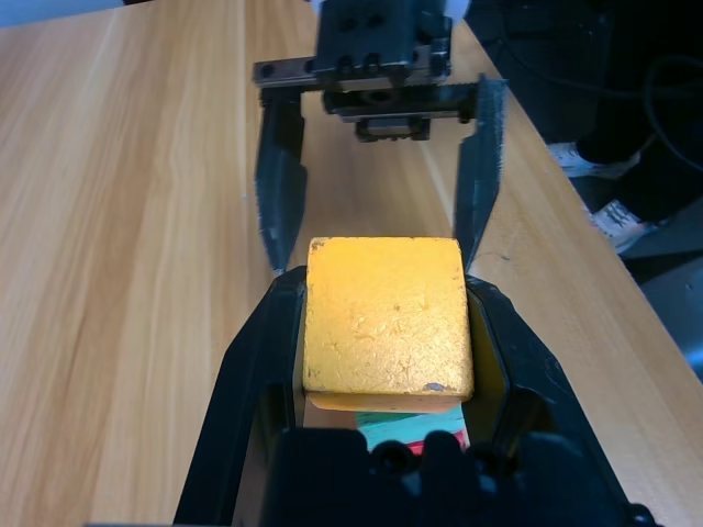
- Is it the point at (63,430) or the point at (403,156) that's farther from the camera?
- the point at (403,156)
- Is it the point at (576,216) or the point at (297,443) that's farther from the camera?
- the point at (576,216)
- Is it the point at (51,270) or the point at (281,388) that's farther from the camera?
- the point at (51,270)
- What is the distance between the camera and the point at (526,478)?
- about 5.9 cm
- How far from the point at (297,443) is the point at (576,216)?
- about 30.0 cm
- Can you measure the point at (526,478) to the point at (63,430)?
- about 27.4 cm
